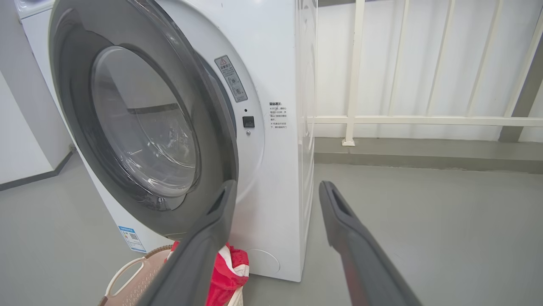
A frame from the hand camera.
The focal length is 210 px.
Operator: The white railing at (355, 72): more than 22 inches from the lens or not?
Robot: Yep.
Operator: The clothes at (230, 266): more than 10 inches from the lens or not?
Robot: Yep.
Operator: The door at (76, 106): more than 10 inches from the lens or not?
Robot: Yep.
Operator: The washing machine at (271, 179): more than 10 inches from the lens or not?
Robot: Yep.
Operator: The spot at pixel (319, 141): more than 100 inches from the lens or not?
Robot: Nope.
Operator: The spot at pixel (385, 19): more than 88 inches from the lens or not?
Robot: Nope.
